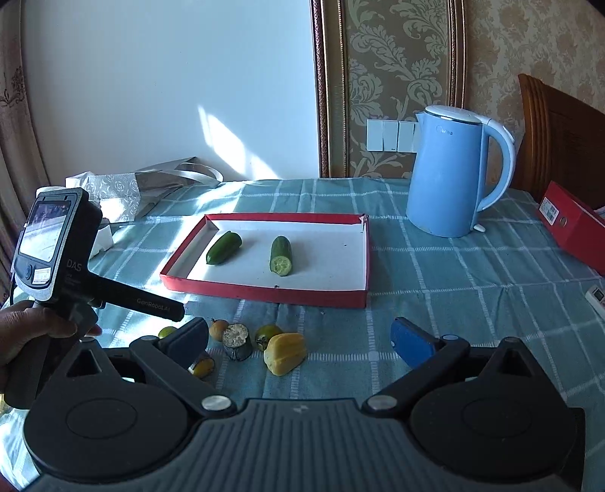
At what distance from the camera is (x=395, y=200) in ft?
1.97

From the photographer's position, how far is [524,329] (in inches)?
11.93

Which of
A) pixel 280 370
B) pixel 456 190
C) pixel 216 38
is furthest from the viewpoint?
pixel 216 38

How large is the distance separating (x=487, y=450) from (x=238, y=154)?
0.92m

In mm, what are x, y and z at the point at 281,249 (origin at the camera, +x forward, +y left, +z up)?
(437, 30, 4)

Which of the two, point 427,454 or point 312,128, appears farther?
point 312,128

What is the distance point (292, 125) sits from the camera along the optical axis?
77.9cm

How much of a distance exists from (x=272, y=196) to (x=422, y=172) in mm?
337

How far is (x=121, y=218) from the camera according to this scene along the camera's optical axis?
0.59 m

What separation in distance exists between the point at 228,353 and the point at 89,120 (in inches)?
41.38

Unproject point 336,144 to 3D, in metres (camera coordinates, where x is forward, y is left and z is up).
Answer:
(0.719, -0.098, 0.291)

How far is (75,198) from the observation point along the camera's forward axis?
156 mm

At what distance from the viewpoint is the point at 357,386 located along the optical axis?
285mm

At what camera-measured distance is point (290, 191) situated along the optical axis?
0.66m

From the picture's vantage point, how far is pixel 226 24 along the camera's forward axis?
0.59 meters

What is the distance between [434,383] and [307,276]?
14.31 inches

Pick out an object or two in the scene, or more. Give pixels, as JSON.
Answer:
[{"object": "red box", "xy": [574, 226]}]

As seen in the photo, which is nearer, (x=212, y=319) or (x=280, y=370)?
(x=280, y=370)
